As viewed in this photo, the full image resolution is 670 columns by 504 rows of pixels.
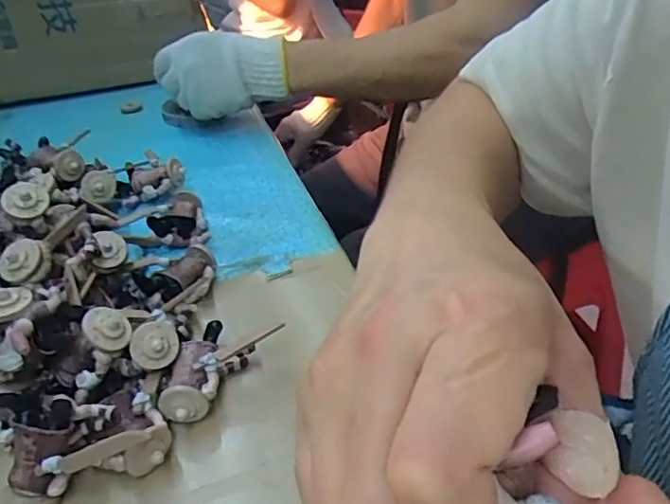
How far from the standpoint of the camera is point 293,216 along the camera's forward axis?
0.500m

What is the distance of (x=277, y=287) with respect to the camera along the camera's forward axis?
420 mm

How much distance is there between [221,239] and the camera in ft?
1.566

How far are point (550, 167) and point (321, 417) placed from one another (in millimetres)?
221

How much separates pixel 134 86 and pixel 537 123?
0.651 meters

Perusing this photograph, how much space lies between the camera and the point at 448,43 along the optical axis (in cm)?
55.4

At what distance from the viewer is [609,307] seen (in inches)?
33.81

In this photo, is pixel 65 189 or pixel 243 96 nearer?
pixel 65 189

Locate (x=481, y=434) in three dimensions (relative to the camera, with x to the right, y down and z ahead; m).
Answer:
(0.029, 0.036, 0.112)

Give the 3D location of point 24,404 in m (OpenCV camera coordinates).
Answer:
(-0.157, 0.077, 0.288)

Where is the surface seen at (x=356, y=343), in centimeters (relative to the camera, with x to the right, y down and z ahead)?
(0.5, 2.4, 14.7)

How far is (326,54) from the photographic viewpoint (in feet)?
1.888

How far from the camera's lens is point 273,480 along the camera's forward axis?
296 mm

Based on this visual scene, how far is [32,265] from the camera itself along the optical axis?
1.102 feet

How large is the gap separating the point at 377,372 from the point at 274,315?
27.1 centimetres

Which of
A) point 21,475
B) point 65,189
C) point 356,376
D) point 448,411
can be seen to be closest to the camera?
point 448,411

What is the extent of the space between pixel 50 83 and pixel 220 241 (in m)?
0.510

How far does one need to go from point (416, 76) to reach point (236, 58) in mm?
187

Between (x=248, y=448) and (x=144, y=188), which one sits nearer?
(x=248, y=448)

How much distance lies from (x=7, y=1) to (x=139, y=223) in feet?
1.457

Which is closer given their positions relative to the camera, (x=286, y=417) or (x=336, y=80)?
(x=286, y=417)

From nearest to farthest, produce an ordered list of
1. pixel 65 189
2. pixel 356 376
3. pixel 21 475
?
pixel 356 376 < pixel 21 475 < pixel 65 189

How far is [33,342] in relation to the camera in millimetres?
298
